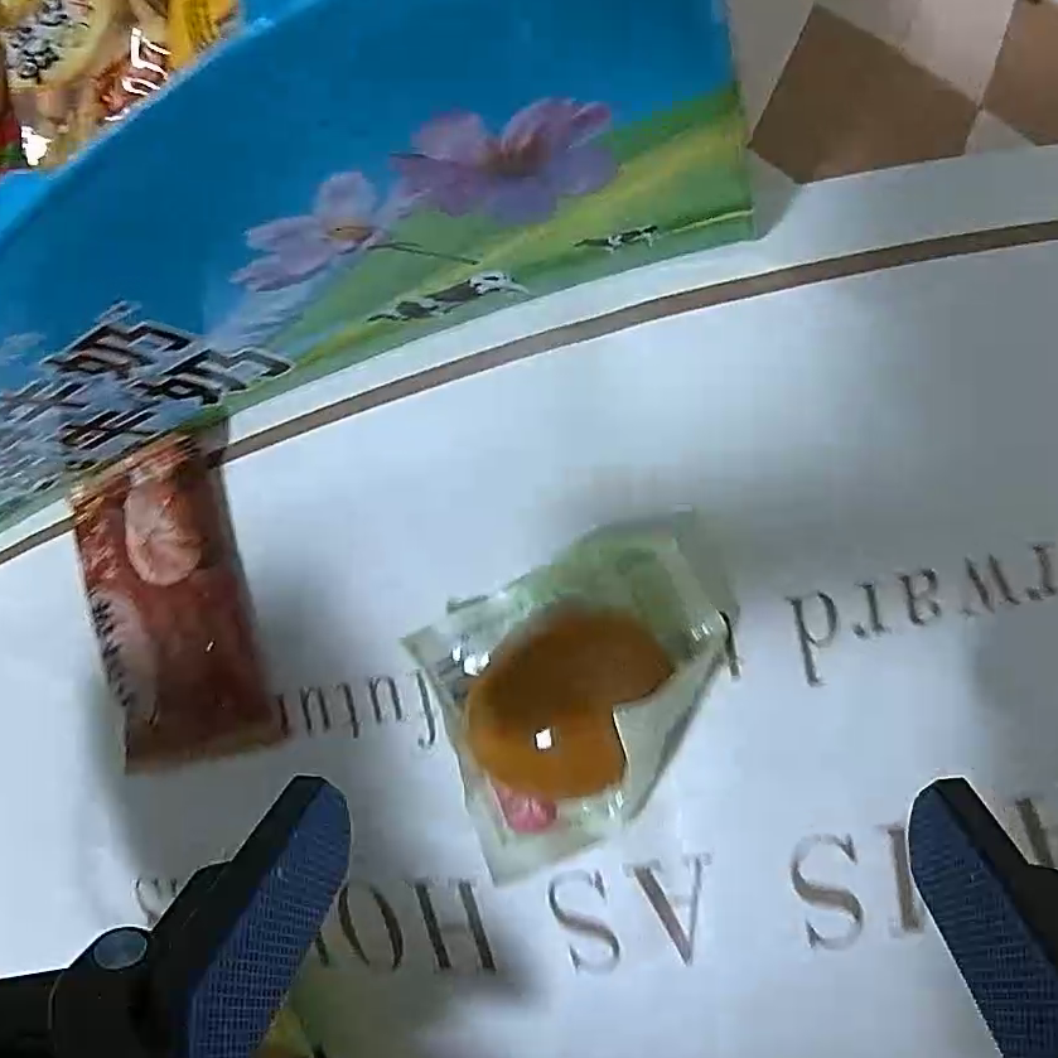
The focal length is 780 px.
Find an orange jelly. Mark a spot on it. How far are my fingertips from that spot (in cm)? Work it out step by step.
Where the fingertips would meet: at (631, 791), depth: about 12.9 cm
Orange jelly: at (537, 710), depth: about 14.8 cm
Ahead = object depth - fingertip depth = 14.8 - 12.9 = 1.9 cm
Right of the fingertips: about -1.8 cm
Down from the fingertips: about -1.1 cm
Total distance = sqrt(ahead^2 + right^2 + down^2) = sqrt(1.9^2 + (-1.8)^2 + (-1.1)^2) = 2.8 cm
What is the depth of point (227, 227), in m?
0.10
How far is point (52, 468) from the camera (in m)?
0.17
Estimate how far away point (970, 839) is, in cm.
8.8
